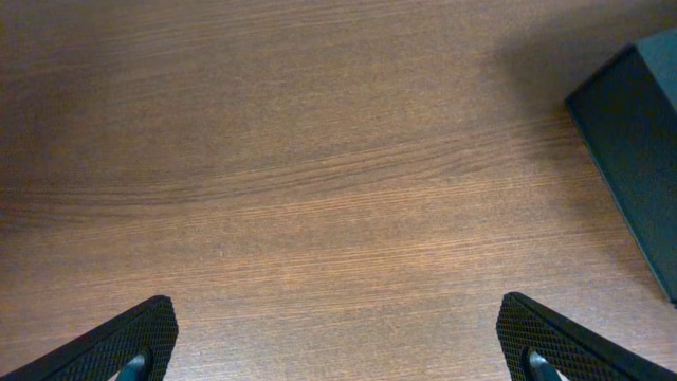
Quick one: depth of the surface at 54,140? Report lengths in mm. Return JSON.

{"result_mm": 345}

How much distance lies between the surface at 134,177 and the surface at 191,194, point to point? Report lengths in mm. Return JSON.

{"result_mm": 62}

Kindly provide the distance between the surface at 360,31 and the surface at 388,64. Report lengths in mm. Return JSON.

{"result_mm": 46}

